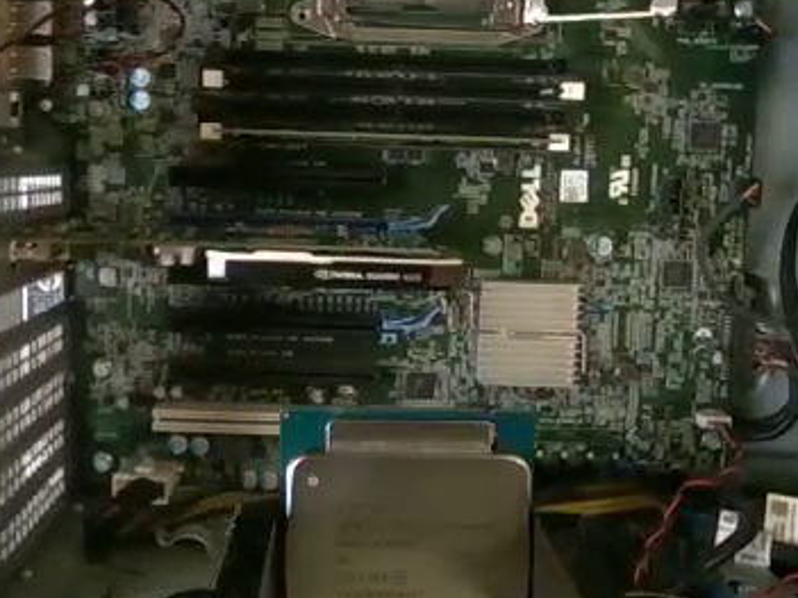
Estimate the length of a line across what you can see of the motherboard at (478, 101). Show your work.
True size ≈ 29.2 cm
Edges: (48, 101), (753, 101)
Size in pixels = 753 - 48 = 705 px
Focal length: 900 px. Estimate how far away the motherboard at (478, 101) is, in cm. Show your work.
Depth = focal length × true size / size in pixels = 900 × 29.2 / 705 = 37.3 cm
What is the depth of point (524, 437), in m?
0.17
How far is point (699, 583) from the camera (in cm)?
32.7
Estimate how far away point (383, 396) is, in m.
0.39
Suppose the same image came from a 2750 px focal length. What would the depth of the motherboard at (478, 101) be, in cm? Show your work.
Depth = focal length × true size / size in pixels = 2750 × 29.2 / 705 = 113.9 cm
